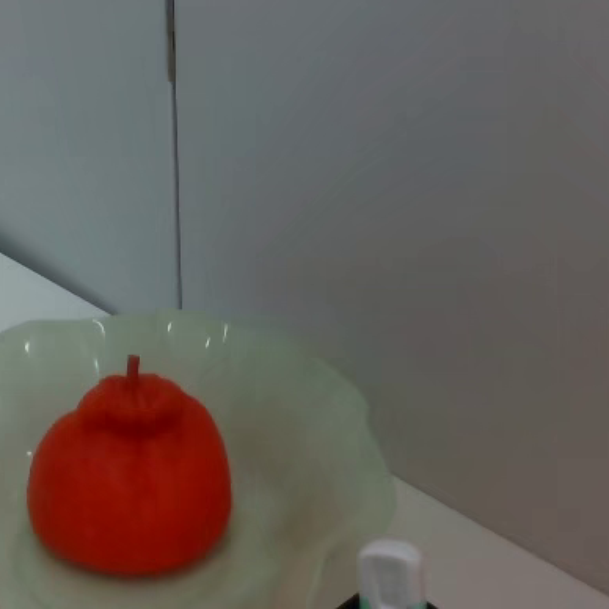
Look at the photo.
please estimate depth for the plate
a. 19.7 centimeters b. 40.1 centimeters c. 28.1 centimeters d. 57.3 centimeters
b. 40.1 centimeters
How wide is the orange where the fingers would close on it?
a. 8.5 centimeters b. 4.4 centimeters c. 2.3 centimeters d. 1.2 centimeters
a. 8.5 centimeters
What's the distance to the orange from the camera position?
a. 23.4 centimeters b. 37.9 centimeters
b. 37.9 centimeters
